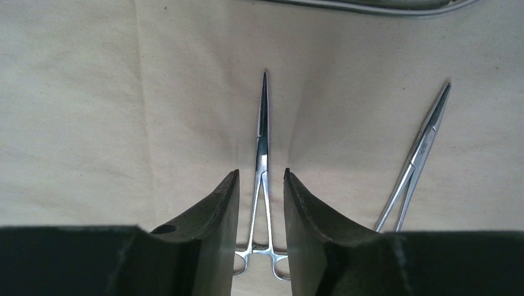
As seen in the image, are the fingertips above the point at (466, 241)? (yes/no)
yes
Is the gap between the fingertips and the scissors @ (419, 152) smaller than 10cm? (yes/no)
yes
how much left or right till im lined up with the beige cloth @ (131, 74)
7cm to the left
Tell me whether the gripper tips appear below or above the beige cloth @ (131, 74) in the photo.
below
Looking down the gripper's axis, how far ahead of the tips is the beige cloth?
3cm
